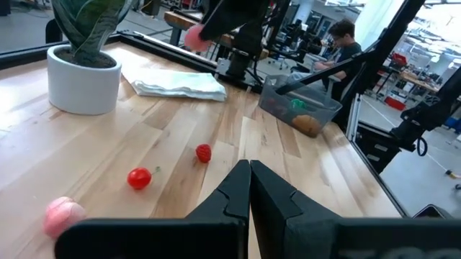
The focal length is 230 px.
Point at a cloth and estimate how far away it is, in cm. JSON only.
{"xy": [153, 82], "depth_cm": 49.6}
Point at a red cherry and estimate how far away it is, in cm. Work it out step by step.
Pixel: (140, 176)
Edges: (131, 185), (147, 170)
Size in the image = √((147 - 131)² + (185 - 170)²) = 22 px
Actual size ≈ 2.4 cm
Depth = focal length · actual size / size in the image = 230 · 2.4 / 22 = 25.1 cm
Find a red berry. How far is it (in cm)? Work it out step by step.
Pixel: (204, 150)
Edges: (203, 144), (203, 162)
Size in the image = 162 - 144 = 18 px
Actual size ≈ 2.7 cm
Depth = focal length · actual size / size in the image = 230 · 2.7 / 18 = 34.5 cm
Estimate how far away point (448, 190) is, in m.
2.90
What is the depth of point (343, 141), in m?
0.65
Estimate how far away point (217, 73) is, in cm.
72.5
